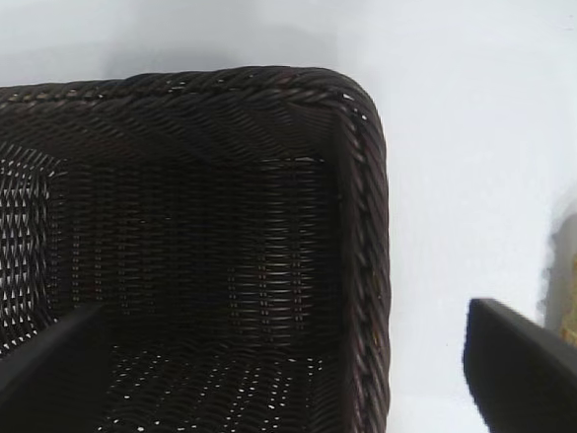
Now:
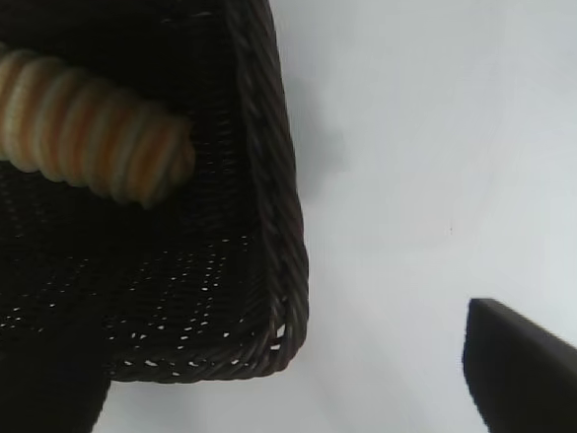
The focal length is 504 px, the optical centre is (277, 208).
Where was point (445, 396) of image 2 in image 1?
out of view
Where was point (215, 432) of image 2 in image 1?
out of view
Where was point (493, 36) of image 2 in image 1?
[551, 216]
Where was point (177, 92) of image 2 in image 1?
[265, 218]
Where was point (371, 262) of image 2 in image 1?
[420, 405]
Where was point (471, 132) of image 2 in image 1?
[527, 296]
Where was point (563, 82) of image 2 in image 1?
out of view
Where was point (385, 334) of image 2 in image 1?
out of view
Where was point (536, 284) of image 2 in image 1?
out of view
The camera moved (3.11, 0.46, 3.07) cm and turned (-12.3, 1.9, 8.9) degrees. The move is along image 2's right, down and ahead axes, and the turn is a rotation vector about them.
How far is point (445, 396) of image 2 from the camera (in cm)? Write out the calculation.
In image 1: out of view, so can't triangulate
Depth ≈ 28.8 cm
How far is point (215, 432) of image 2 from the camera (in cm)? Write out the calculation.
In image 1: out of view, so can't triangulate
Depth ≈ 32.3 cm
